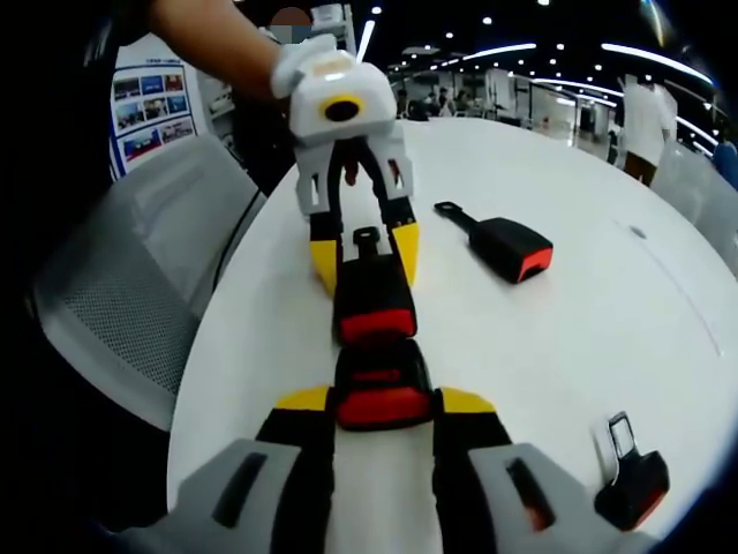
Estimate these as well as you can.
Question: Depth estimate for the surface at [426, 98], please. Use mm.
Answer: Estimated at 4344 mm.

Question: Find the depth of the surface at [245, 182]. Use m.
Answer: About 0.386 m from the camera.

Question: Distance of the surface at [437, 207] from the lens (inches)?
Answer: The surface at [437, 207] sits about 11.1 in away.

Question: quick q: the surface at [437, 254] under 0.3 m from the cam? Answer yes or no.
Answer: Yes

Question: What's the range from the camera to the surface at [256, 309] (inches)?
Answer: Close to 7.8 in.

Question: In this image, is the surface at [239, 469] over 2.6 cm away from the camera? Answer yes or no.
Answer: Yes

